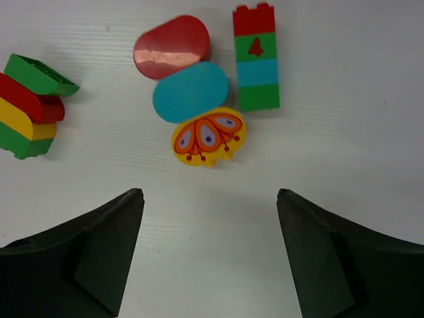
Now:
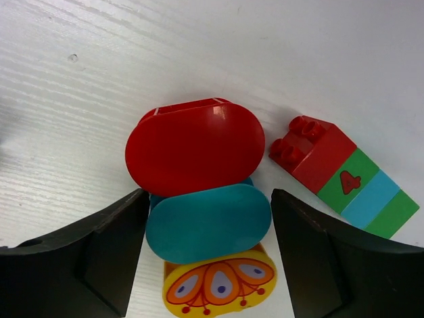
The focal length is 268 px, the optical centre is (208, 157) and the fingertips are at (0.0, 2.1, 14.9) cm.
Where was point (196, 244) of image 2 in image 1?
[183, 106]
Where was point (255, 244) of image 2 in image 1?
[222, 102]
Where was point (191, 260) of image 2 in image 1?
[184, 120]
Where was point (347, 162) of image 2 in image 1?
[263, 34]
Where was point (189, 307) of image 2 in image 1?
[190, 155]
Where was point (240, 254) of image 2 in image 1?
[214, 111]
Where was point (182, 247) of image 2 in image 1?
[175, 110]
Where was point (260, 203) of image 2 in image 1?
[217, 71]
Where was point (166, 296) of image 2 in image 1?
[174, 148]
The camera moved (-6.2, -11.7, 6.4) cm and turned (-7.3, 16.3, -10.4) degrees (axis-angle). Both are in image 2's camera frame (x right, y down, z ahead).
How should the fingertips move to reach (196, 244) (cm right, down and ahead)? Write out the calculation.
In image 1: (183, 106)
Lens distortion: small
Without the rotation = (183, 106) rotated by (7.3, -16.3, 10.4) degrees = (114, 53)
Shift in y = 53 − 244 = -191 px
Pixels from centre = 53 − 157 = -104 px
Depth = (focal length × move down − pixels from centre × move ahead) / shift = (268 × (-11.7) − (-104) × 6.4) / (-191) = (-3135.6 − (-665.6)) / (-191) = -2470 / (-191) = 12.9 cm
Right of the camera = (x − centre x) × depth / focal length = (196 − 208) × 12.9 / 268 = -0.6 cm
Down from the camera = (y − centre y) × depth / focal length = (244 − 157) × 12.9 / 268 = 4.2 cm
Offset = (right, down, depth) − fingertips = (-0.6, 4.2, 12.9) − (0.0, 2.1, 14.9) = (-0.6, 2.1, -2.0) cm
Between the fingers? maybe
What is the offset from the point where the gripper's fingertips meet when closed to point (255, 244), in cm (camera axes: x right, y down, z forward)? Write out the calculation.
In image 1: (222, 102)
Lens distortion: small
Without the rotation = (222, 102) rotated by (7.3, -16.3, 10.4) degrees = (158, 60)
Shift in y = 60 − 244 = -184 px
Pixels from centre = 60 − 157 = -97 px
Depth = (focal length × move down − pixels from centre × move ahead) / shift = (268 × (-11.7) − (-97) × 6.4) / (-184) = (-3135.6 − (-620.8)) / (-184) = -2514.8 / (-184) = 13.7 cm
Right of the camera = (x − centre x) × depth / focal length = (255 − 208) × 13.7 / 268 = 2.4 cm
Down from the camera = (y − centre y) × depth / focal length = (244 − 157) × 13.7 / 268 = 4.4 cm
Offset = (right, down, depth) − fingertips = (2.4, 4.4, 13.7) − (0.0, 2.1, 14.9) = (2.4, 2.3, -1.2) cm
Between the fingers? maybe
